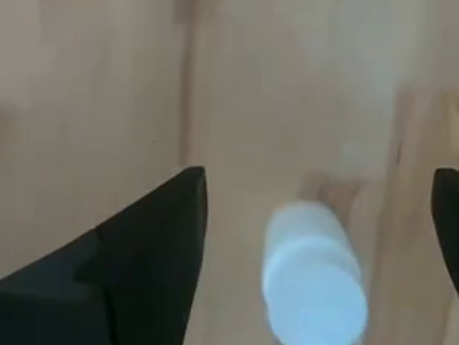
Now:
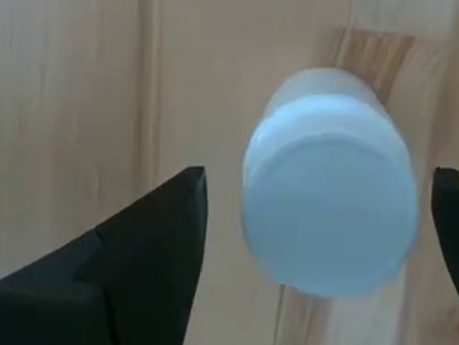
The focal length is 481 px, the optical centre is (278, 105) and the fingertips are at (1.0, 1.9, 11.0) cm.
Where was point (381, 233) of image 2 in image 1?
[345, 323]
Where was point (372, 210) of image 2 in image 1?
[340, 310]
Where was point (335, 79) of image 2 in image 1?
[313, 213]
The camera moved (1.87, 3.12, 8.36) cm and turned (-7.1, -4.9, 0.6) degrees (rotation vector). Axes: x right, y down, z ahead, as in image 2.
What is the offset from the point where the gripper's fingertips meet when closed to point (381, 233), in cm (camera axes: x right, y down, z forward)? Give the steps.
In image 1: (345, 323)
Lens distortion: small, but there's too little parallax to triangulate reliably
Depth ≈ 10.4 cm
Right of the camera = (x − centre x) × depth ÷ focal length = (381 − 278) × 10.4 ÷ 481 = 2.2 cm
Down from the camera = (y − centre y) × depth ÷ focal length = (233 − 105) × 10.4 ÷ 481 = 2.8 cm
From the fingertips = (right, down, depth) − fingertips = (2.2, 2.8, 10.4) − (1.0, 1.9, 11.0) = (1.2, 0.9, -0.6) cm
Between the fingers? yes
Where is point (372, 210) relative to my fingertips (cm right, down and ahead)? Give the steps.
In image 1: (340, 310)
Lens distortion: small
Without the rotation = (340, 310) rotated by (7.1, 4.9, -0.6) degrees = (381, 244)
Shift in y = 244 − 210 = 34 px
Pixels from centre = 244 − 105 = 139 px
Depth = (focal length × move down − pixels from centre × move ahead) ÷ shift = (481 × 3.12 − 139 × 8.36) ÷ 34 = (1500.72 − 1162.04) ÷ 34 = 338.68 ÷ 34 = 10.0 cm
Right of the camera = (x − centre x) × depth ÷ focal length = (372 − 278) × 10.0 ÷ 481 = 2.0 cm
Down from the camera = (y − centre y) × depth ÷ focal length = (210 − 105) × 10.0 ÷ 481 = 2.2 cm
From the fingertips = (right, down, depth) − fingertips = (2.0, 2.2, 10.0) − (1.0, 1.9, 11.0) = (1.0, 0.3, -1.0) cm
Between the fingers? yes
